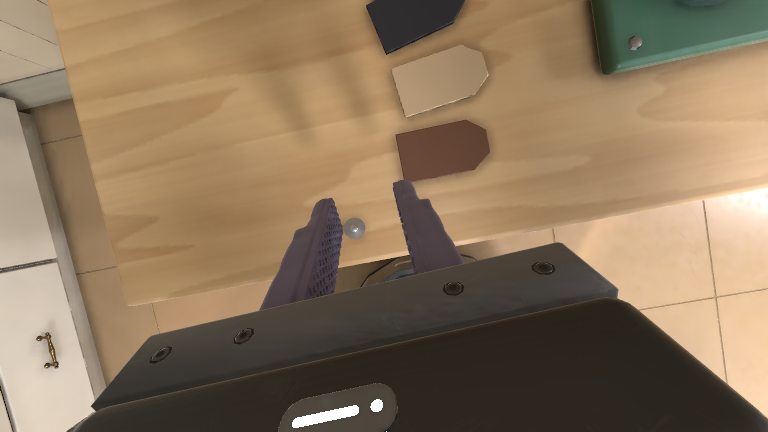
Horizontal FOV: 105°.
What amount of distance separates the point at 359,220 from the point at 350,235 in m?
0.015

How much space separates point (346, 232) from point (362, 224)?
0.015 meters

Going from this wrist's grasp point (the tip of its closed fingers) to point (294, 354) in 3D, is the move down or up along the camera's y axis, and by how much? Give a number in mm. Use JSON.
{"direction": "down", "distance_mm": 34}

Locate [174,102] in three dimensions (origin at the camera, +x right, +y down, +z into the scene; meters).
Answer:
(-0.176, -0.095, 0.248)

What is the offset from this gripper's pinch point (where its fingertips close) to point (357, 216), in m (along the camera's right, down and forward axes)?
(-0.012, 0.006, 0.062)

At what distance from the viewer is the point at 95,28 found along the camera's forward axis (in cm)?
24.7

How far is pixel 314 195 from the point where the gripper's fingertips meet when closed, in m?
0.080

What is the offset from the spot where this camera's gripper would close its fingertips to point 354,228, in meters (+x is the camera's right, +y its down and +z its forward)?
(-0.014, 0.016, 0.058)

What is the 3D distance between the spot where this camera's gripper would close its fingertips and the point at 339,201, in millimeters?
68

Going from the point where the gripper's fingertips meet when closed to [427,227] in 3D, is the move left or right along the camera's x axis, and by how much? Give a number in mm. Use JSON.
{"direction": "right", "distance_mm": 28}

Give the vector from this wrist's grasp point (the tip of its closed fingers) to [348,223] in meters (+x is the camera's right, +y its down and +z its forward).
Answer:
(-0.019, 0.012, 0.061)

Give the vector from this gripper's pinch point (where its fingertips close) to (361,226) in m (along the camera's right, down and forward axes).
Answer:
(-0.008, 0.014, 0.061)

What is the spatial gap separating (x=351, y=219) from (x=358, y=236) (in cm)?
1.5

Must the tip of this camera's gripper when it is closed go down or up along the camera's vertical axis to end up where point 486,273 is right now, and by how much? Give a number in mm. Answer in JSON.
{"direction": "down", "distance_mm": 19}

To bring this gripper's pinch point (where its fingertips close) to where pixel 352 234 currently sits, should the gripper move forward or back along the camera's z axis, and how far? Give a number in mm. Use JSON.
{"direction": "forward", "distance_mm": 61}

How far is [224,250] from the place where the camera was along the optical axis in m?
0.256

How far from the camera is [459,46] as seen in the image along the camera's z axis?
0.230 metres

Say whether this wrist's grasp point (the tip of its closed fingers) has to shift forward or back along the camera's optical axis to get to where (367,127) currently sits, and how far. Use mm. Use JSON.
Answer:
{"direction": "forward", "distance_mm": 57}

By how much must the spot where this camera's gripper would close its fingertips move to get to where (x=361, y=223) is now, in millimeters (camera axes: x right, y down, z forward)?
(-8, 12, 60)

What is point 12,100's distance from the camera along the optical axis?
93.4 cm
